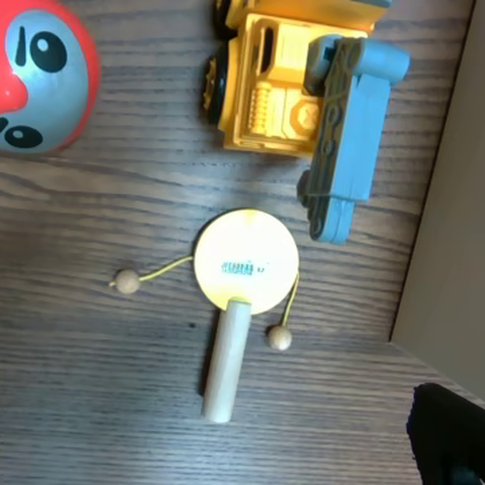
Input: Project the fingertip-to-yellow toy truck at 262,107 vector onto the approach axis: how long is it?
A) 3 inches B) 8 inches C) 16 inches
Output: A) 3 inches
Input: How far is the yellow toy truck at 262,107 displaced sideways from the gripper fingers?
A) left by 1 inch B) right by 1 inch
Output: B) right by 1 inch
